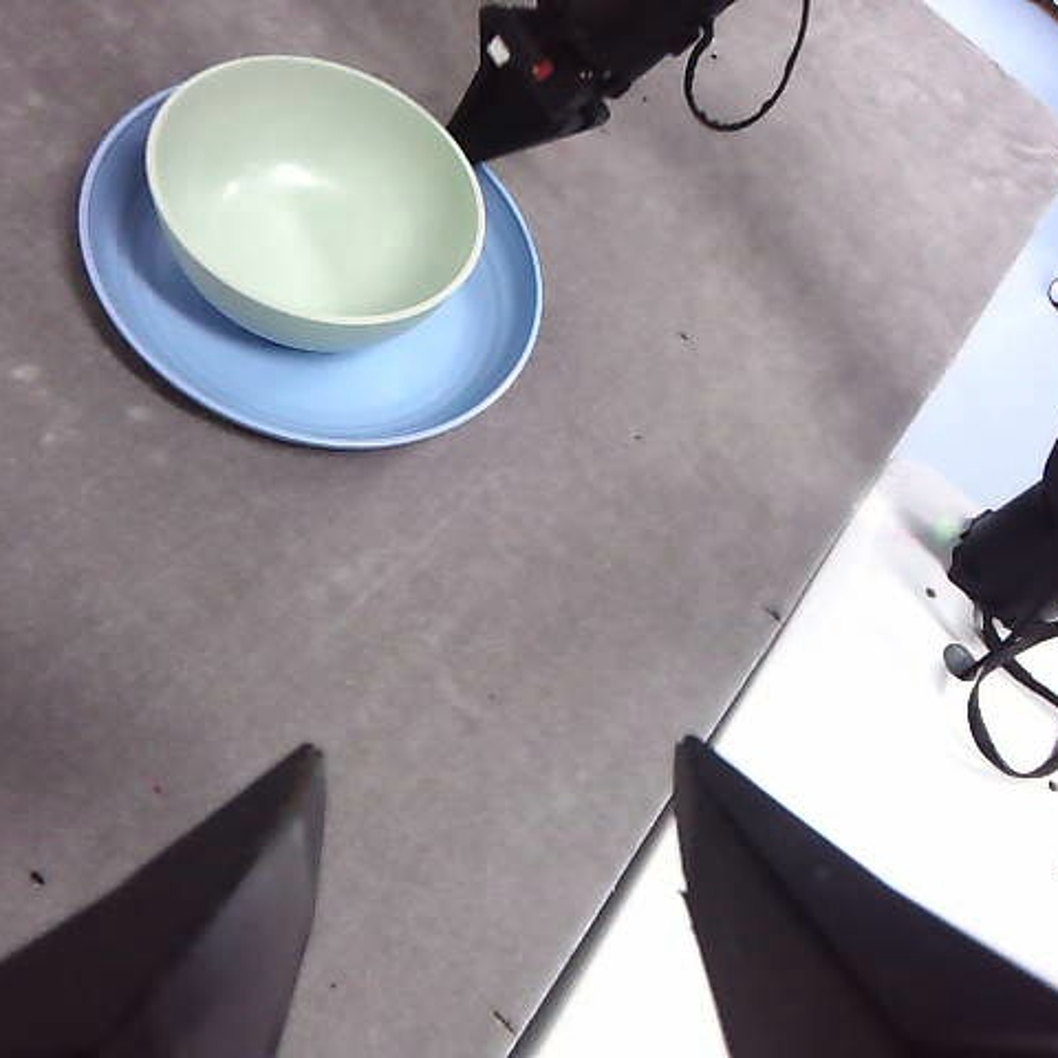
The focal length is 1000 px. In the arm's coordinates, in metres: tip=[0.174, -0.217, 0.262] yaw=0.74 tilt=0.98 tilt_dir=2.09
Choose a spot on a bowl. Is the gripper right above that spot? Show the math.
Bowl: pixel (318, 203)
Going straight down, the gripper lands at: (273, 1036)
Offset right in the picture ≈ -0.026 m (as if seen from straight overhead; perspective puts the point's pixel right of the landing spot)
Offset up in the picture ≈ 0.350 m
Picture right, in the arm's axes = (cos(yaw), sin(yaw)) = (cos(0.74), sin(0.74)) = (0.738, 0.674)
Picture up, in the arm's axes = (-sin(yaw), cos(yaw)) = (-0.674, 0.738)
Move = offset right × picture right + offset up × picture up = -0.026 × (0.738, 0.674) + 0.350 × (-0.674, 0.738) = (-0.255, 0.241) m
Goal = tip + move = (0.174, -0.217) + (-0.255, 0.241) = (-0.081, 0.024) m
Length of the move = √((-0.255)² + 0.241²) = 0.351 m
Lined up (within 0.02 m)? 0.351 ≥ 0.02, so no
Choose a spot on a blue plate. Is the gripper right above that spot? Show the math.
Blue plate: pixel (411, 386)
Going straight down, the gripper lands at: (273, 1036)
Offset right in the picture ≈ 0.026 m
Offset up in the picture ≈ 0.262 m
Picture right, in the arm's axes = (cos(yaw), sin(yaw)) = (cos(0.74), sin(0.74)) = (0.738, 0.674)
Picture up, in the arm's axes = (-sin(yaw), cos(yaw)) = (-0.674, 0.738)
Move = offset right × picture right + offset up × picture up = 0.026 × (0.738, 0.674) + 0.262 × (-0.674, 0.738) = (-0.157, 0.211) m
Goal = tip + move = (0.174, -0.217) + (-0.157, 0.211) = (0.017, -0.006) m
Length of the move = √((-0.157)² + 0.211²) = 0.263 m
Lined up (within 0.02 m)? 0.263 ≥ 0.02, so no
